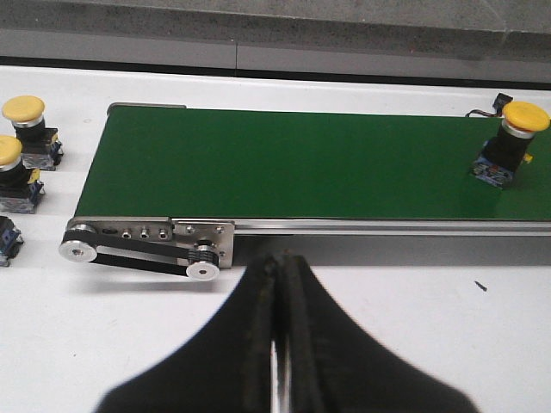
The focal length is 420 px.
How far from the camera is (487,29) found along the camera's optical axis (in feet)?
1.921

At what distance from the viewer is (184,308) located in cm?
36.9

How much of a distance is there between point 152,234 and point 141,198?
1.32 inches

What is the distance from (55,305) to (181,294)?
103mm

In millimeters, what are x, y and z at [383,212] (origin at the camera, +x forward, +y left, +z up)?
(371, -94, -20)

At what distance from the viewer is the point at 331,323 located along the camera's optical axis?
0.077 metres

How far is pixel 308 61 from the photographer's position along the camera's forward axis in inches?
24.38

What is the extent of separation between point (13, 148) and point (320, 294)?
1.254ft

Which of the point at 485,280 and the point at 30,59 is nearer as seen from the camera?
the point at 485,280

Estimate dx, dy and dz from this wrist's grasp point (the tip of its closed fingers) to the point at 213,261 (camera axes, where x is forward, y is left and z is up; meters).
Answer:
(0.236, 0.052, -0.028)

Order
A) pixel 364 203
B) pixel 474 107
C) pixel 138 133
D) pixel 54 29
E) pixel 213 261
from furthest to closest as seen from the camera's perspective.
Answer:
pixel 474 107
pixel 54 29
pixel 138 133
pixel 364 203
pixel 213 261

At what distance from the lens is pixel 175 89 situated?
590 mm

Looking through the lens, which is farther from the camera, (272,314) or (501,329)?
(501,329)

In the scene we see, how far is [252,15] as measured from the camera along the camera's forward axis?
0.557 m

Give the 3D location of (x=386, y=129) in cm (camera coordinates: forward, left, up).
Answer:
(45.2, -11.7, 6.3)

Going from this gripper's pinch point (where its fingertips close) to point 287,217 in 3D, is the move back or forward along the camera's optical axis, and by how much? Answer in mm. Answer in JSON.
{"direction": "forward", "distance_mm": 243}

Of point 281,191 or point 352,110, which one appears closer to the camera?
point 281,191

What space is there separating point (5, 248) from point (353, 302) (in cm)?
30.9

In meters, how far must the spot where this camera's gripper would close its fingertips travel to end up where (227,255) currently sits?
0.271

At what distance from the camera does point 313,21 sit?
56.5cm

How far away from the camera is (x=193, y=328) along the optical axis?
357 millimetres

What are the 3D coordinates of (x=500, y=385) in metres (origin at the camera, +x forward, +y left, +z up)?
(0.348, -0.182, -0.160)

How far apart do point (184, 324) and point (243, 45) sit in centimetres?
39.4

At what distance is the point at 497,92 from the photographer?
65.3cm

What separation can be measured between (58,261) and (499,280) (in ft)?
1.368

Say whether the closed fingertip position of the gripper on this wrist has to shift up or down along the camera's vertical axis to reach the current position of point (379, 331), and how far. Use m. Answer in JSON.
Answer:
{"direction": "down", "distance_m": 0.091}

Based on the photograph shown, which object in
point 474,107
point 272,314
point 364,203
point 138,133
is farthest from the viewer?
point 474,107
